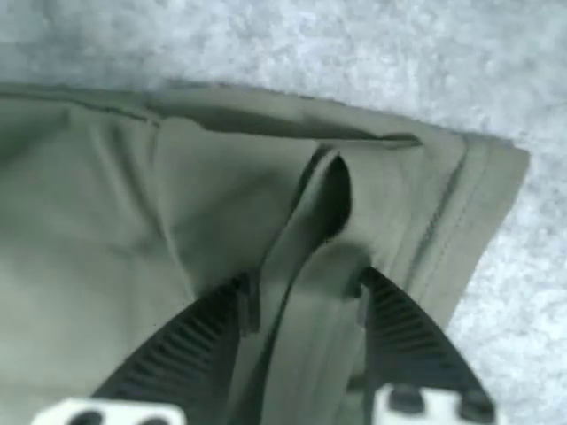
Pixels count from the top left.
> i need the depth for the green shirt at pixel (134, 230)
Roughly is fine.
I'd say 11 centimeters.
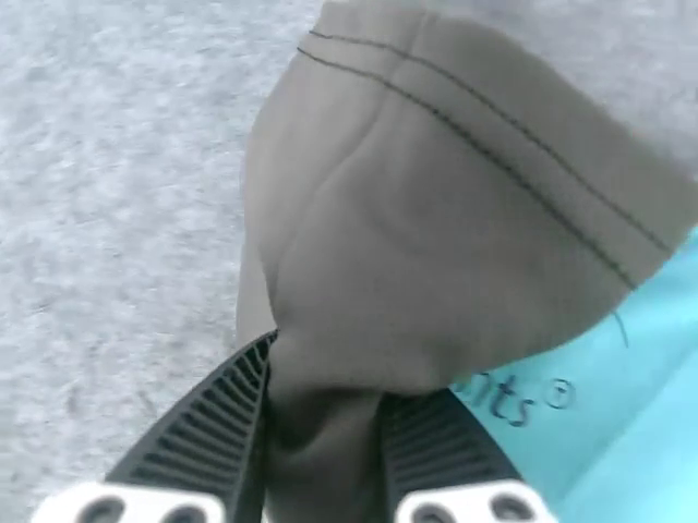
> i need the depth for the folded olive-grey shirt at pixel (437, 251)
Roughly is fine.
I'd say 10 centimeters.
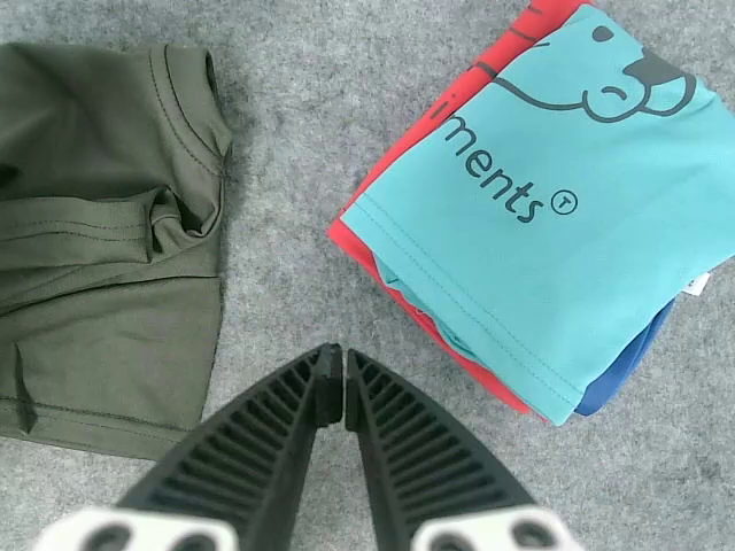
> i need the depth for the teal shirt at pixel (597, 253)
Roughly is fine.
I'd say 23 centimeters.
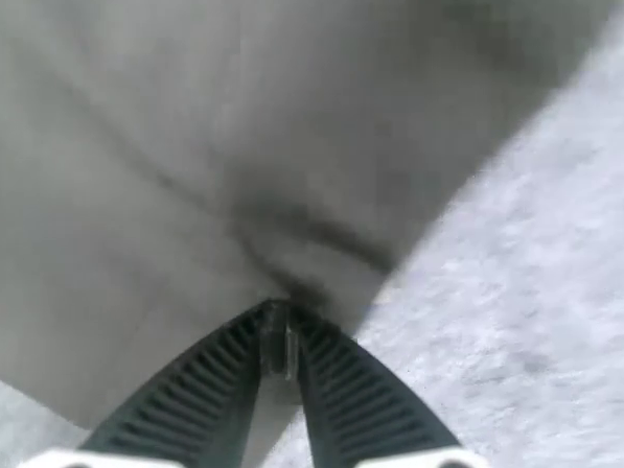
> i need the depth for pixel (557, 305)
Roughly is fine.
I'd say 22 centimeters.
